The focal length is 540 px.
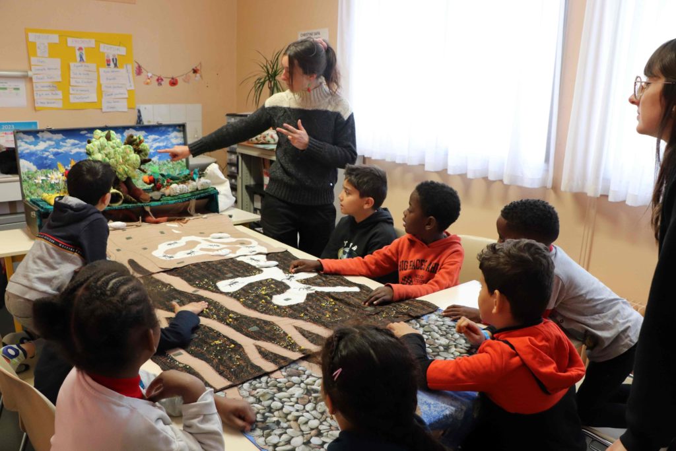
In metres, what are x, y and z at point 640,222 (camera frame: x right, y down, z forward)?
(1.43, -0.02, 2.53)

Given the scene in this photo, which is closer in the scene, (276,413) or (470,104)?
(276,413)

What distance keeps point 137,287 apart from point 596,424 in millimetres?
1488

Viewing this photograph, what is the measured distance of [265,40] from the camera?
4.70 metres

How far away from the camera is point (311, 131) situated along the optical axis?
248 cm

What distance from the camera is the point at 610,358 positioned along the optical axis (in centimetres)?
167

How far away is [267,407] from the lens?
1.20 metres

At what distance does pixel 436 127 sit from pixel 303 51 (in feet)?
3.98

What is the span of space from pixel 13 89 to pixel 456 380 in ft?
13.2

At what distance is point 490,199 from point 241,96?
287 centimetres

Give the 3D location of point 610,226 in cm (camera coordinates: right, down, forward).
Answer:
(135, 0, 265)

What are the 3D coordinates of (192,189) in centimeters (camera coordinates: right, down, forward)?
(-79, -20, 291)

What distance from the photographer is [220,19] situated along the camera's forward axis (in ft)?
16.1

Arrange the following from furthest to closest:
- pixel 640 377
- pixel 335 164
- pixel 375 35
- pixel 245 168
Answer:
pixel 245 168 → pixel 375 35 → pixel 335 164 → pixel 640 377

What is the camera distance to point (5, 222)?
3.80m

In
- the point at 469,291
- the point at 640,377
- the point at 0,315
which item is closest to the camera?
the point at 640,377

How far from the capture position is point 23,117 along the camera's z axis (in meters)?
4.02

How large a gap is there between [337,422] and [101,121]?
400cm

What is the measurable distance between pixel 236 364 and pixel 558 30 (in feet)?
7.63

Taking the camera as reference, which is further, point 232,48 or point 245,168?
point 232,48

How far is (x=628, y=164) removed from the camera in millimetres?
2480

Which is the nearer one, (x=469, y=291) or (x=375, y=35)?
(x=469, y=291)

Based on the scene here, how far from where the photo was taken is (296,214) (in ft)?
8.34
